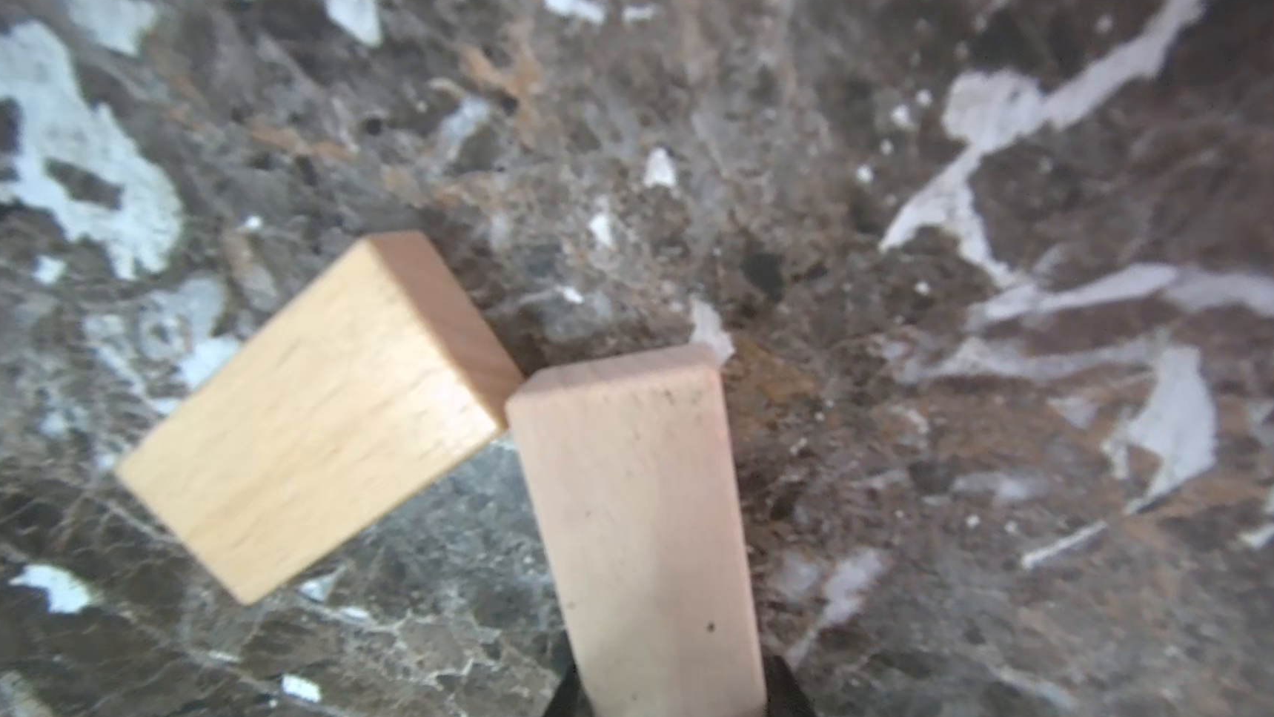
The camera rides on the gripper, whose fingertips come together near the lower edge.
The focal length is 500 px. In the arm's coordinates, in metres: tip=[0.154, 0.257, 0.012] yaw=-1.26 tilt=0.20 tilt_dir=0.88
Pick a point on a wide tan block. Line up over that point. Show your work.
Wide tan block: pixel (361, 395)
Where the gripper would land: (677, 687)
Offset right in the picture ≈ -0.044 m
Offset up in the picture ≈ 0.056 m
Picture right, in the arm's axes = (cos(yaw), sin(yaw)) = (cos(-1.26), sin(-1.26)) = (0.306, -0.952)
Picture up, in the arm's axes = (-sin(yaw), cos(yaw)) = (0.952, 0.306)
Move = offset right × picture right + offset up × picture up = -0.044 × (0.306, -0.952) + 0.056 × (0.952, 0.306) = (0.040, 0.059) m
Target = tip + move = (0.154, 0.257) + (0.040, 0.059) = (0.194, 0.316) m
Distance to move = √(0.040² + 0.059²) = 0.071 m
Already lined up (within 0.02 m)? 0.071 ≥ 0.02, so no
